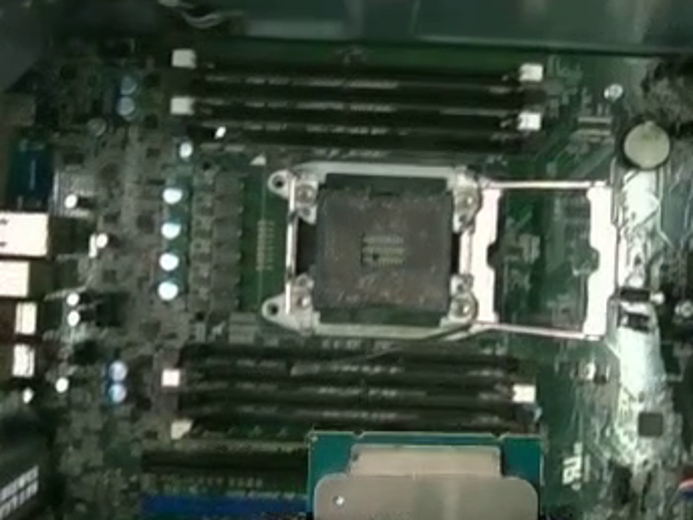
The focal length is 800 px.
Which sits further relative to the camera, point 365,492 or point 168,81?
point 168,81

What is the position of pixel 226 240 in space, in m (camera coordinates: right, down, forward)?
(-0.052, -0.009, 0.350)

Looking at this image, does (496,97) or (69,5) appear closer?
(69,5)

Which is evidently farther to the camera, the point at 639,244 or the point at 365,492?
the point at 639,244

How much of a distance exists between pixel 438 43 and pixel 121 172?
150 millimetres

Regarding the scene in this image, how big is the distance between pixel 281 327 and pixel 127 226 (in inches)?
3.17

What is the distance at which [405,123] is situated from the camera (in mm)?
349

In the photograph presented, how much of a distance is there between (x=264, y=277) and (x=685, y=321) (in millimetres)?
186

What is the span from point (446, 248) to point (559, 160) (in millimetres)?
64

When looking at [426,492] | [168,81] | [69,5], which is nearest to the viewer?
[426,492]

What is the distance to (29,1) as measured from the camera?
0.291 meters

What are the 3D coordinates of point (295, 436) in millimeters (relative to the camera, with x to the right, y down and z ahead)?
(-22, 77, 355)

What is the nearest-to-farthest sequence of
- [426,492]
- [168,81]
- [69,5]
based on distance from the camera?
[426,492] < [69,5] < [168,81]

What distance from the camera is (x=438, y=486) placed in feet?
0.502

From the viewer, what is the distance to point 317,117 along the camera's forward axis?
0.349 metres

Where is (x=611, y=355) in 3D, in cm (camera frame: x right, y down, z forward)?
(11.7, 4.2, 35.1)

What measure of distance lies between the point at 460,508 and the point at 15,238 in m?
0.241

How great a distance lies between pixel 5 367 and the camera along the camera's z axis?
0.342 meters

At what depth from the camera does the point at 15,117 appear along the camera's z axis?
33.5 cm

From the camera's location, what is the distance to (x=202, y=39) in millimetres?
342

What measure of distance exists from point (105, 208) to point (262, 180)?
7.0cm

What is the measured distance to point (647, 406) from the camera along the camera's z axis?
350mm

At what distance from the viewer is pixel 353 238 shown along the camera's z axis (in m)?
0.350
